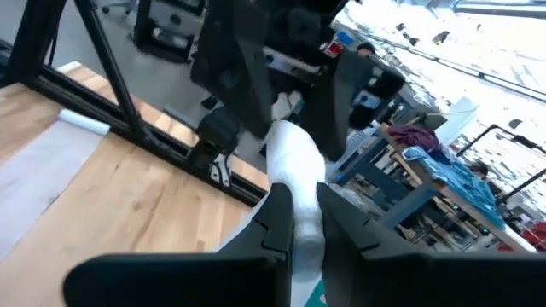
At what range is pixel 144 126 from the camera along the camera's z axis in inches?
22.69

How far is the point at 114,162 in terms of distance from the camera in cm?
50.5

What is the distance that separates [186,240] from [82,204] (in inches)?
6.69

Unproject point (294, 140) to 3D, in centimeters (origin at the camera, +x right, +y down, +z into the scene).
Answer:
(1.0, -0.5, 12.6)

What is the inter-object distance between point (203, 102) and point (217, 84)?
8.471 ft

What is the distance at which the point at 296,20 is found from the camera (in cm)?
17.8

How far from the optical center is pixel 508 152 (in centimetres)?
324.5

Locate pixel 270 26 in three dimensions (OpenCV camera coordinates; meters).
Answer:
(-0.002, -0.080, 0.178)

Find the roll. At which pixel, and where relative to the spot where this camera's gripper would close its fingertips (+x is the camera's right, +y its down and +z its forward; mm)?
(294,183), offset (-3, -7, -10)

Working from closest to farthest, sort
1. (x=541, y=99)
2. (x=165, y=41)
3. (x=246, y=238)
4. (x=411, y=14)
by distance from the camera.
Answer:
(x=246, y=238), (x=165, y=41), (x=541, y=99), (x=411, y=14)

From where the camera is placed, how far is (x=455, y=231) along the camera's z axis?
214.1 cm

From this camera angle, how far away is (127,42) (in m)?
2.556

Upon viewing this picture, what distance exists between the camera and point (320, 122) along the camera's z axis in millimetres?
160

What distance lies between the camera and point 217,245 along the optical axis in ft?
1.704

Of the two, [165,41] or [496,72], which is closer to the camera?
[165,41]

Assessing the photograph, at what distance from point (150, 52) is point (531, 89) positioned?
4.657 m

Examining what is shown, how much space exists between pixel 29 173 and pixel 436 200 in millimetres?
2330

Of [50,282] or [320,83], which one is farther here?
[50,282]
